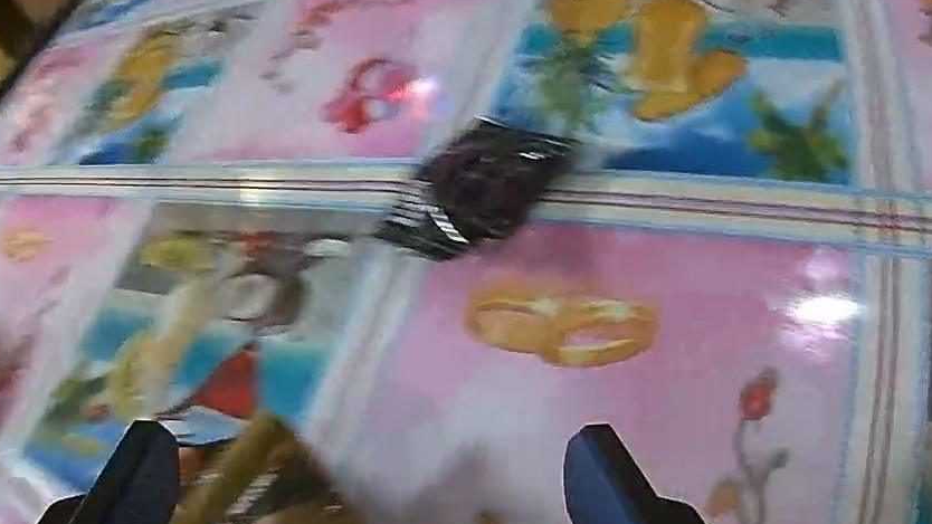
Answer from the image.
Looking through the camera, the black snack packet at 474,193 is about 20 cm away.
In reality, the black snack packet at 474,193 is 3 cm wide.
